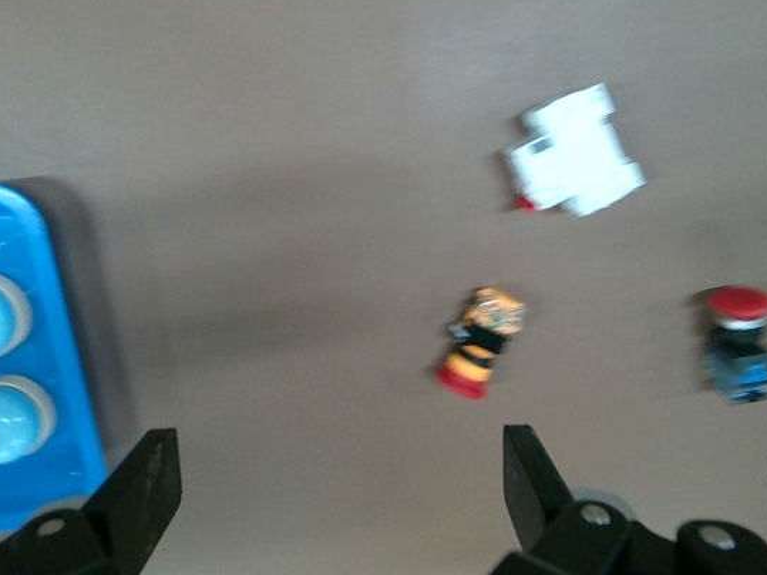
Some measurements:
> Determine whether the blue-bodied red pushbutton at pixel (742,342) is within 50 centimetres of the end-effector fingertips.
Yes.
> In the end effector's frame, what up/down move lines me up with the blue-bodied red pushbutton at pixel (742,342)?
Down: 4.0 centimetres.
